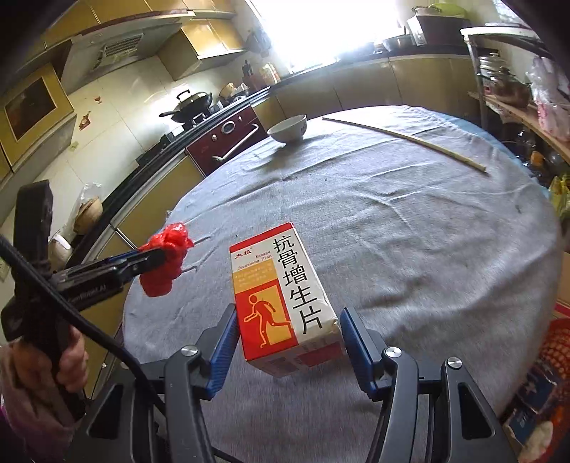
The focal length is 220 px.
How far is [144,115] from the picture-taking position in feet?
3.291

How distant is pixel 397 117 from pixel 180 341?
2.086ft

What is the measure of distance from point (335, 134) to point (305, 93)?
1110 mm

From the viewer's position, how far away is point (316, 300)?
0.102m

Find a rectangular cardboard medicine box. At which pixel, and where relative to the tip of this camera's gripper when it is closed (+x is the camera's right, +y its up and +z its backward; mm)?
(285, 302), offset (-3, 11, 24)

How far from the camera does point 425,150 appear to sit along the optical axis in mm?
292

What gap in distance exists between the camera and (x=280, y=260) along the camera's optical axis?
0.125 meters

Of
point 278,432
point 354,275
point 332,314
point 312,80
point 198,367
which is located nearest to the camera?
point 198,367

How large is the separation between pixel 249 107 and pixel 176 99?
0.697m

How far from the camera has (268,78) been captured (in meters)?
1.527

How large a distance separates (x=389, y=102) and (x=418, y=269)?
4.727 ft

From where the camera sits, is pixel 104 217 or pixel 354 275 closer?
pixel 354 275

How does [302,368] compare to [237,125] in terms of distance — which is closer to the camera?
[302,368]

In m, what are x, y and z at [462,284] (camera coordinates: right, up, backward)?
(0.151, -0.029, -0.146)

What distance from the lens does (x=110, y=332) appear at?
48.7 cm

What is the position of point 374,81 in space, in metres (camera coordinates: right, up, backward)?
(0.546, 1.087, -1.009)

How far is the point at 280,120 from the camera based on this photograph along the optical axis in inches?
54.02

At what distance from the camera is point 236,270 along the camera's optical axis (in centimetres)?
12.9
